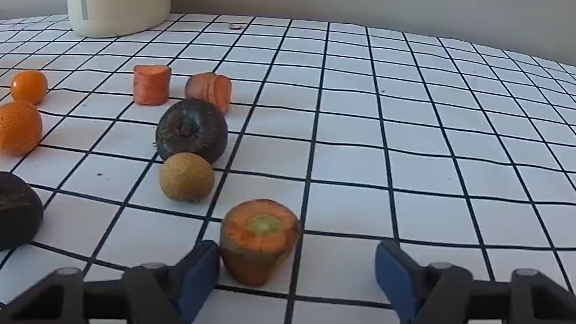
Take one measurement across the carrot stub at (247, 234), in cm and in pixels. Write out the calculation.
True size ≈ 2.7 cm
Edges: (223, 218), (285, 260)
Apparent size = √((285 - 223)² + (260 - 218)²) = 75 px
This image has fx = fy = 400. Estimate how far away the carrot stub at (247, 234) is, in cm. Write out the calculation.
Distance from the camera = focal length × true size / apparent size = 400 × 2.7 / 75 = 14.4 cm
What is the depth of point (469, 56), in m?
0.436
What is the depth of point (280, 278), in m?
0.167
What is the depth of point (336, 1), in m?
0.492
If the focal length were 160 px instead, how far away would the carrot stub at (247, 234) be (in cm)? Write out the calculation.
Distance from the camera = focal length × true size / apparent size = 160 × 2.7 / 75 = 5.8 cm
